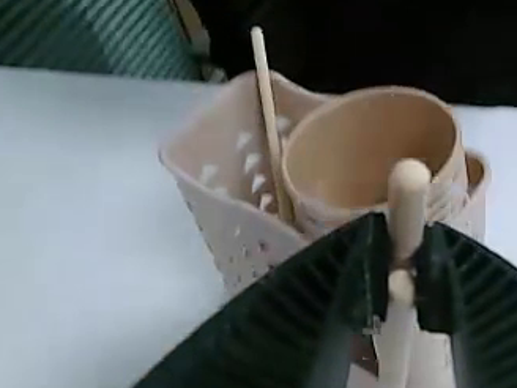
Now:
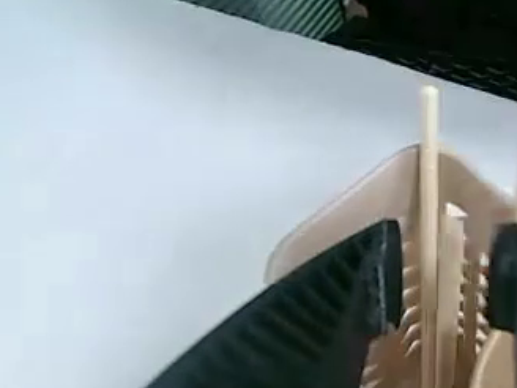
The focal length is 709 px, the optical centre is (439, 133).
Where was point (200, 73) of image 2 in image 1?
[79, 118]
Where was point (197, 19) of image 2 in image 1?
[71, 81]
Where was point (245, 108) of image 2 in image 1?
[121, 136]
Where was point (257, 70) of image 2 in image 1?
[127, 108]
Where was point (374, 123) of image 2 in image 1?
hidden
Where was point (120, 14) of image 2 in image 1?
[2, 88]
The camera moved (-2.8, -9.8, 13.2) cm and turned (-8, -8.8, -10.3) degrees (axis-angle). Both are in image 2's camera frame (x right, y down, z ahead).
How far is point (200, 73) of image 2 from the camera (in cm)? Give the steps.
Match in image 1: (79, 118)
Lens distortion: small
Corrected for the turn = (79, 118) rotated by (8, 8.8, 10.3) degrees = (218, -30)
Parallax in y = -30 − 73 = -103 px
Pixels from centre = -30 − 133 = -163 px
Depth = (focal length × move down − pixels from centre × move ahead) ÷ parallax = (709 × (-9.8) − (-163) × 13.2) ÷ (-103) = (-6948.2 − (-2151.6)) ÷ (-103) = -4796.6 ÷ (-103) = 46.6 cm
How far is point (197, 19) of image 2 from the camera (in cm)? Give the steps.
Match in image 1: (71, 81)
Lens distortion: small
Corrected for the turn = (71, 81) rotated by (8, 8.8, 10.3) degrees = (215, -67)
Parallax in y = -67 − 19 = -86 px
Pixels from centre = -67 − 133 = -200 px
Depth = (focal length × move down − pixels from centre × move ahead) ÷ parallax = (709 × (-9.8) − (-200) × 13.2) ÷ (-86) = (-6948.2 − (-2640)) ÷ (-86) = -4308.2 ÷ (-86) = 50.1 cm
